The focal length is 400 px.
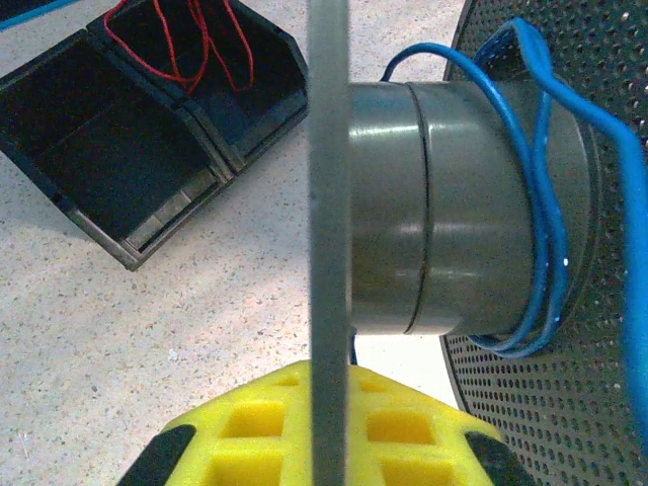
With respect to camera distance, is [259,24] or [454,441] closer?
[454,441]

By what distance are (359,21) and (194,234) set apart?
1.085ft

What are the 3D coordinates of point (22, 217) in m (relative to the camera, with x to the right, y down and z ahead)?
(-0.277, -0.023, 0.358)

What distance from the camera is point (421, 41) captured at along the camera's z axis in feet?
1.556

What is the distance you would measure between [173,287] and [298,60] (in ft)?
0.771

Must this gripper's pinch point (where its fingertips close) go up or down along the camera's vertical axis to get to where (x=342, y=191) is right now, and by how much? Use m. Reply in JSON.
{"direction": "up", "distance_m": 0.040}

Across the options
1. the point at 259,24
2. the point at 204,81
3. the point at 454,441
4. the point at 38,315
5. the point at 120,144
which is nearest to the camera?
the point at 454,441

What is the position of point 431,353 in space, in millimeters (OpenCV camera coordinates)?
(93, 96, 339)

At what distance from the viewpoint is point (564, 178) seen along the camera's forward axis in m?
0.124

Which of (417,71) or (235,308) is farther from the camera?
(417,71)

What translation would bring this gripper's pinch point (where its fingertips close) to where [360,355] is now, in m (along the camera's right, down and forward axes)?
(0.030, 0.062, 0.242)

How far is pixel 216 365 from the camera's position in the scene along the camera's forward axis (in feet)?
1.061

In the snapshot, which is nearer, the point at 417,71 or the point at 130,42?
the point at 130,42

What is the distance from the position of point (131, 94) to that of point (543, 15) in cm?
39.5

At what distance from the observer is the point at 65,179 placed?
0.370 meters

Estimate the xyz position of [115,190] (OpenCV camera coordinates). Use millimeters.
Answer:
(-196, -49, 369)

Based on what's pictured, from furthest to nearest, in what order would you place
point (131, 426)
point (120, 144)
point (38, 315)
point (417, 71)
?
point (417, 71) → point (120, 144) → point (38, 315) → point (131, 426)

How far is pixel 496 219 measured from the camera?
0.128 metres

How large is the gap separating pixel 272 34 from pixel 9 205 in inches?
11.41

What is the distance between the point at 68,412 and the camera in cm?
30.3

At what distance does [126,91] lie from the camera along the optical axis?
0.402m

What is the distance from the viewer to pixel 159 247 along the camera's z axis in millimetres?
330

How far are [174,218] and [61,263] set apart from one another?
114 mm

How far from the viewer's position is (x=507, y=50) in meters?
0.146

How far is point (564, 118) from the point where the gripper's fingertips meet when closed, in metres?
0.110

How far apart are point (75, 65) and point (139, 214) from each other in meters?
0.142

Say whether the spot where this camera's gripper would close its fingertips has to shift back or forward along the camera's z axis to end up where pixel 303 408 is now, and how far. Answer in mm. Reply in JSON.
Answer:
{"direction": "back", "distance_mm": 23}
